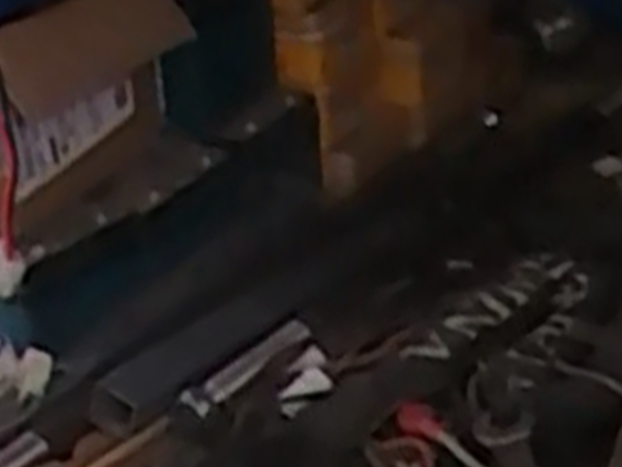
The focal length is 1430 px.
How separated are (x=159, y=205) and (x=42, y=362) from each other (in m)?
0.15

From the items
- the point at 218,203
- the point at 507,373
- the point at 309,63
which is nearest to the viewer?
the point at 507,373

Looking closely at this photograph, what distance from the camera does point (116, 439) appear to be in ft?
2.37

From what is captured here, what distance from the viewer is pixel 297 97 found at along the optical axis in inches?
39.62

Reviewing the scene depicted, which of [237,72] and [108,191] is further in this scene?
[237,72]

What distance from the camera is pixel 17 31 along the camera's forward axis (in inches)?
29.96

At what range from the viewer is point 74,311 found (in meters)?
0.80

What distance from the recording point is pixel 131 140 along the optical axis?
0.90 m

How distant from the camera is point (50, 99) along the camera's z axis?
2.526 feet

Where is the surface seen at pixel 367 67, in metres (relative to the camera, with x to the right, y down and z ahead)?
(0.043, -0.126, 1.089)

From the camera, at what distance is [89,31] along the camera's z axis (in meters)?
0.82

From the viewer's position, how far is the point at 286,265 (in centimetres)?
87.2

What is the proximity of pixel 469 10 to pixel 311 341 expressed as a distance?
523mm

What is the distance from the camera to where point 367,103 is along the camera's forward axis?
1.10 meters

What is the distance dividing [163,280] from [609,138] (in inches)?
16.76

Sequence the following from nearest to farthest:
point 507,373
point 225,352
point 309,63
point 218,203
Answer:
1. point 507,373
2. point 225,352
3. point 218,203
4. point 309,63

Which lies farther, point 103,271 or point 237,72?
point 237,72

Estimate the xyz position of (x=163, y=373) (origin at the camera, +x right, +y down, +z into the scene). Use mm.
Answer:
(-78, 75, 768)

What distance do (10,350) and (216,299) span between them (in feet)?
0.43

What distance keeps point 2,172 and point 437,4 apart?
56.7 cm

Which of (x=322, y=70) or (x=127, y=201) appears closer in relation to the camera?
(x=127, y=201)

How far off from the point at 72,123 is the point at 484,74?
51.6 cm

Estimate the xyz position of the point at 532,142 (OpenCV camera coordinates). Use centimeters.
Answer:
(18.5, -7.6, 119.1)
